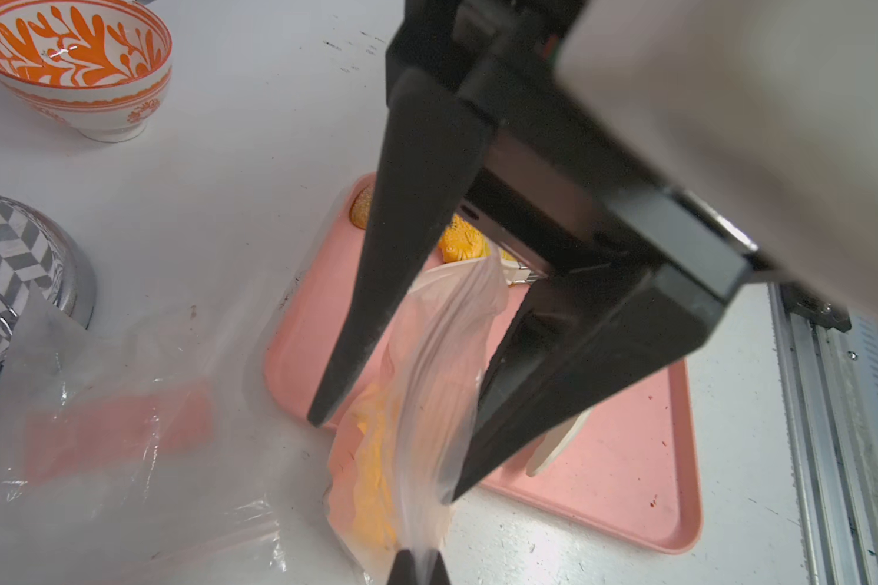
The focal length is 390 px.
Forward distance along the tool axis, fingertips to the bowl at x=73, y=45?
30.5cm

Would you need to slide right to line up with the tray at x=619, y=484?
Yes

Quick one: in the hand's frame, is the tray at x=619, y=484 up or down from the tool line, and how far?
Down by 12.1cm

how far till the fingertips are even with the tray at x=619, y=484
13.6cm

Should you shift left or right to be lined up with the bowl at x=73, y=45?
Left

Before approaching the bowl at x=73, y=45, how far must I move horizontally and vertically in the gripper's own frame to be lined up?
Left by 24.9cm and up by 13.6cm

